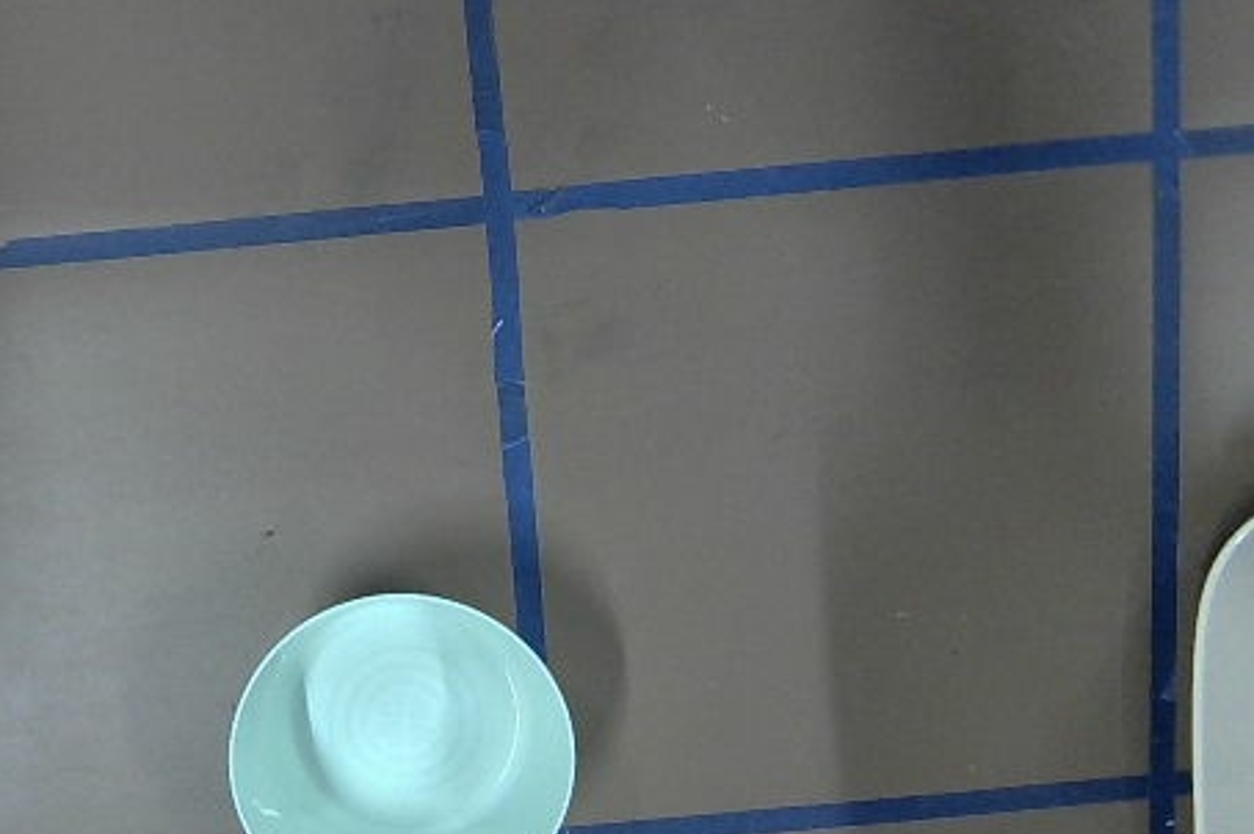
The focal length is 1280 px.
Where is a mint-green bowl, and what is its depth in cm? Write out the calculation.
Position in the image: (401, 760)
Edges: (230, 759), (573, 759)
Apparent size = 573 - 230 = 343 px
Real size ≈ 12.0 cm
Depth = focal length * real size / apparent size = 1280 * 12.0 / 343 = 44.8 cm
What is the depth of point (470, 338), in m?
0.459
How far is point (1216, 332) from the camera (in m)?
0.460
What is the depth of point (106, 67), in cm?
44.3
